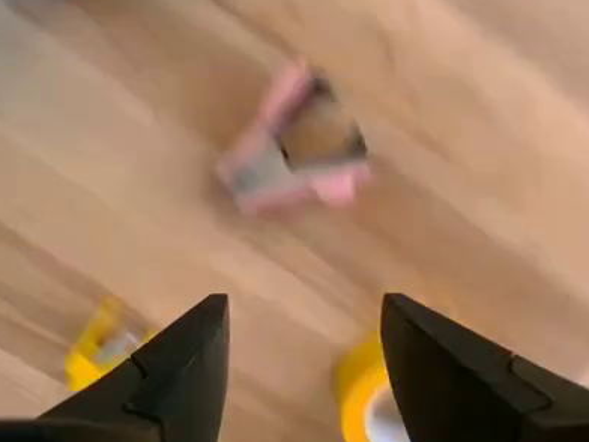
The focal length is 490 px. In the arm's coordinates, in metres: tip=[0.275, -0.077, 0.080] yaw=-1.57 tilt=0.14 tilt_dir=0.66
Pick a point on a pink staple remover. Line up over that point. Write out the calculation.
Pink staple remover: pixel (269, 173)
Spot straight below the gripper: (311, 218)
Offset right in the picture ≈ -0.018 m
Offset up in the picture ≈ 0.019 m
Picture right, in the arm's axes = (cos(yaw), sin(yaw)) = (cos(-1.57), sin(-1.57)) = (0.001, -1.000)
Picture up, in the arm's axes = (-sin(yaw), cos(yaw)) = (1.000, 0.001)
Move = offset right × picture right + offset up × picture up = -0.018 × (0.001, -1.000) + 0.019 × (1.000, 0.001) = (0.019, 0.018) m
Target = tip + move = (0.275, -0.077) + (0.019, 0.018) = (0.294, -0.059) m
Length of the move = √(0.019² + 0.018²) = 0.026 m
Lined up before moving (within 0.02 m)? 0.026 ≥ 0.02, so no
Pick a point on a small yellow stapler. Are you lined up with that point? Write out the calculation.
Small yellow stapler: pixel (101, 352)
Spot straight below the gripper: (311, 218)
Offset right in the picture ≈ -0.093 m
Offset up in the picture ≈ -0.062 m
Picture right, in the arm's axes = (cos(yaw), sin(yaw)) = (cos(-1.57), sin(-1.57)) = (0.001, -1.000)
Picture up, in the arm's axes = (-sin(yaw), cos(yaw)) = (1.000, 0.001)
Move = offset right × picture right + offset up × picture up = -0.093 × (0.001, -1.000) + (-0.062) × (1.000, 0.001) = (-0.062, 0.093) m
Target = tip + move = (0.275, -0.077) + (-0.062, 0.093) = (0.213, 0.016) m
Length of the move = √((-0.062)² + 0.093²) = 0.112 m
Lined up (within 0.02 m)? 0.112 ≥ 0.02, so no
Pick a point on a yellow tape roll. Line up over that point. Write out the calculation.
Yellow tape roll: pixel (376, 408)
Spot straight below the gripper: (311, 218)
Offset right in the picture ≈ 0.031 m
Offset up in the picture ≈ -0.086 m
Picture right, in the arm's axes = (cos(yaw), sin(yaw)) = (cos(-1.57), sin(-1.57)) = (0.001, -1.000)
Picture up, in the arm's axes = (-sin(yaw), cos(yaw)) = (1.000, 0.001)
Move = offset right × picture right + offset up × picture up = 0.031 × (0.001, -1.000) + (-0.086) × (1.000, 0.001) = (-0.086, -0.031) m
Target = tip + move = (0.275, -0.077) + (-0.086, -0.031) = (0.189, -0.108) m
Length of the move = √((-0.086)² + (-0.031)²) = 0.091 m
Lined up before moving (within 0.02 m)? 0.091 ≥ 0.02, so no
